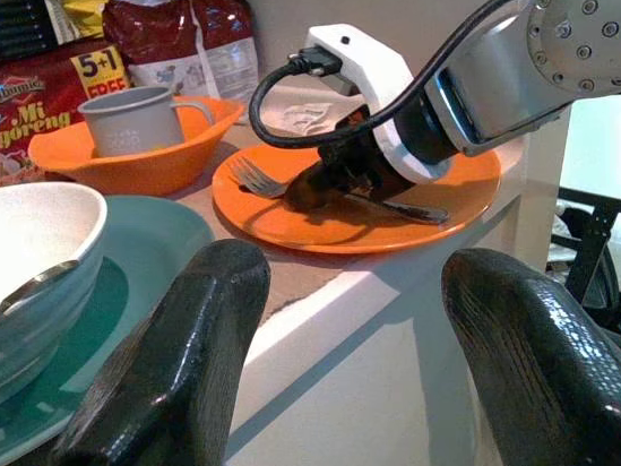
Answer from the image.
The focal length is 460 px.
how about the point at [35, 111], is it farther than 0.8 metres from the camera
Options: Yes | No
No
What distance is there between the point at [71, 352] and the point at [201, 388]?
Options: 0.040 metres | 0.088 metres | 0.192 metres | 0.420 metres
0.192 metres
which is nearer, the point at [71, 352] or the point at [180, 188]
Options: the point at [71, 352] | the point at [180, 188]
the point at [71, 352]
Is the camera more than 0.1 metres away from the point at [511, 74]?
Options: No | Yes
Yes
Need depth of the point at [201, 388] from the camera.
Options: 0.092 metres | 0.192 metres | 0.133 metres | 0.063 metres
0.063 metres
